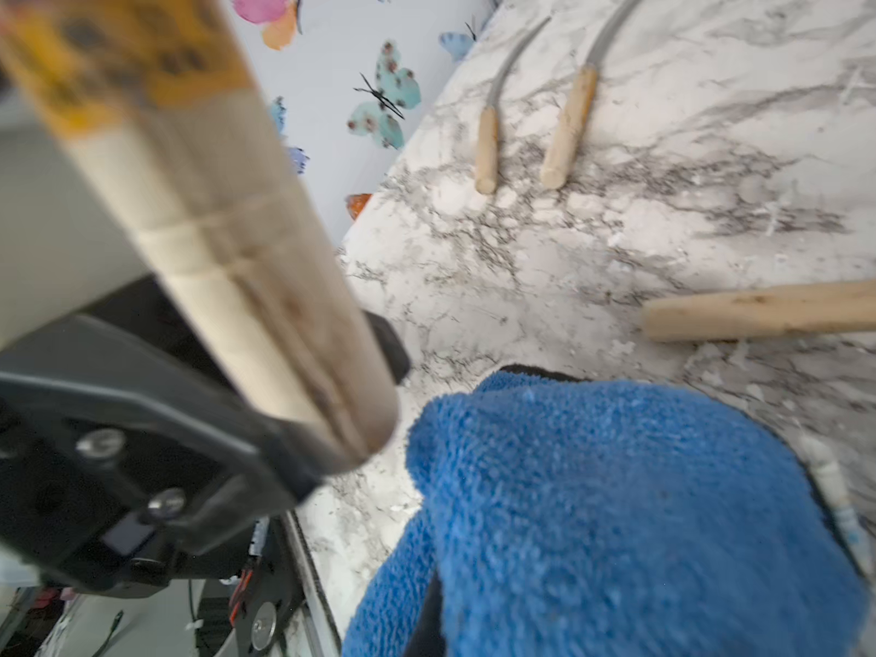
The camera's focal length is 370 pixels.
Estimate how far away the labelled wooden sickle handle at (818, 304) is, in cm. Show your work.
Real span ≈ 2.2 cm
Edge pixels: (817, 283), (820, 332)
Apparent span = sqrt((820 - 817)^2 + (332 - 283)^2) = 49 px
Distance = focal length * real span / apparent span = 370 * 2.2 / 49 = 16.6 cm
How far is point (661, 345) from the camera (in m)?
0.223
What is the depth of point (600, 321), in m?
0.253
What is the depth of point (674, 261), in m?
0.241
